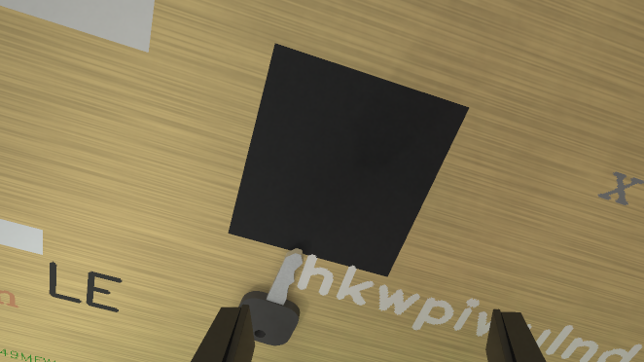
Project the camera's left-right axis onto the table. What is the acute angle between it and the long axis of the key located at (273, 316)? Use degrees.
About 69°
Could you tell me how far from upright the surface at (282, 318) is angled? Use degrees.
About 90°
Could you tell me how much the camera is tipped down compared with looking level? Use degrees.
About 56°
